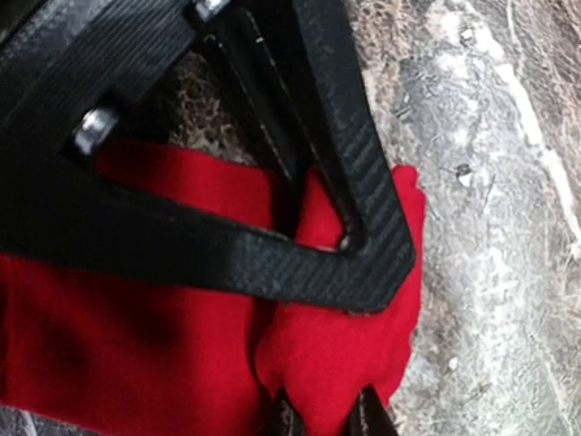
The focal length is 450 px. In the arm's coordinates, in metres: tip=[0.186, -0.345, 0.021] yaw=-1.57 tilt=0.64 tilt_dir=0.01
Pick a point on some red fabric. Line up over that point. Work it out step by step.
Red fabric: pixel (111, 355)
Where the gripper would land: (325, 398)
Error right in the picture ~ -0.054 m
Error up in the picture ~ 0.006 m
Picture right, in the arm's axes = (cos(yaw), sin(yaw)) = (cos(-1.57), sin(-1.57)) = (0.001, -1.000)
Picture up, in the arm's axes = (-sin(yaw), cos(yaw)) = (1.000, 0.001)
Move = error right * picture right + error up * picture up = -0.054 * (0.001, -1.000) + 0.006 * (1.000, 0.001) = (0.006, 0.054) m
Goal = tip + move = (0.186, -0.345) + (0.006, 0.054) = (0.192, -0.291) m
Length of the move = sqrt(0.006**2 + 0.054**2) = 0.054 m
Lined up to begin with (within 0.02 m)? 0.054 >= 0.02, so no
